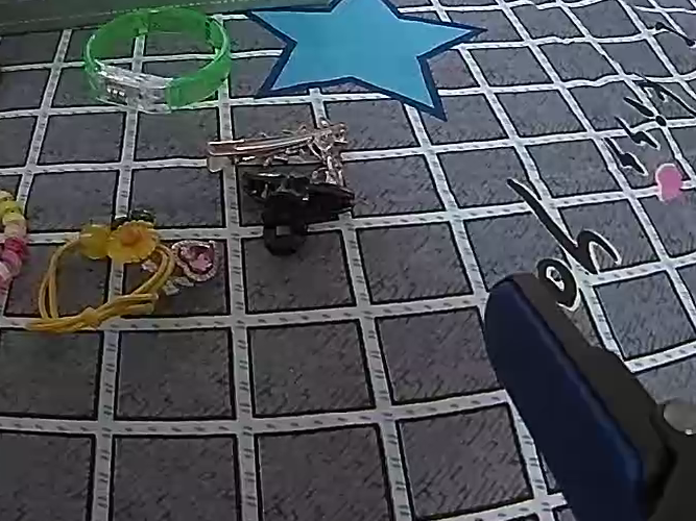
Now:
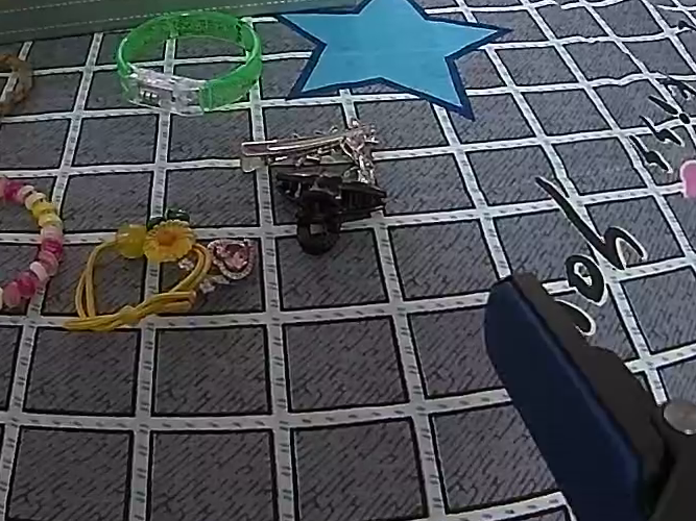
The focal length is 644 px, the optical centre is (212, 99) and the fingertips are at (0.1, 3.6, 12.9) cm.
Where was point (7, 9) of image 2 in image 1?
out of view
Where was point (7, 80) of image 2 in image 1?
out of view
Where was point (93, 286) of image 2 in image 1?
[56, 286]
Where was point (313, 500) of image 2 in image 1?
[277, 507]
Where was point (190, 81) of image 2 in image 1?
[158, 79]
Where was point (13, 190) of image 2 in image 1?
out of view
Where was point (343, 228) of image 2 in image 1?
[310, 229]
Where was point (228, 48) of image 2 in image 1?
[196, 45]
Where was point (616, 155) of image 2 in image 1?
[590, 157]
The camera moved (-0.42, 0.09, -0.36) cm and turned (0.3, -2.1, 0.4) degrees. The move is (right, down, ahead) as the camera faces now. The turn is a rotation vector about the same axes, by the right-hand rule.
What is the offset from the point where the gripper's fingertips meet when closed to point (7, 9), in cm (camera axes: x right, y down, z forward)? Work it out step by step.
Match in image 1: out of view, so can't triangulate
Estimated depth ≈ 35.1 cm
Right of the camera ≈ -11.6 cm
Down from the camera ≈ -5.1 cm
From the fingertips = (right, down, depth) - fingertips = (-11.6, -5.1, 35.1) - (0.1, 3.6, 12.9) = (-11.7, -8.7, 22.2) cm
Would closing now pinch that exact spot? no
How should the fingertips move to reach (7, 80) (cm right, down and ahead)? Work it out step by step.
Match in image 1: out of view, so can't triangulate
Estimated depth ≈ 33.6 cm
Right of the camera ≈ -11.1 cm
Down from the camera ≈ -1.0 cm
From the fingertips = (right, down, depth) - fingertips = (-11.1, -1.0, 33.6) - (0.1, 3.6, 12.9) = (-11.2, -4.6, 20.7) cm
Would closing now pinch that exact spot? no
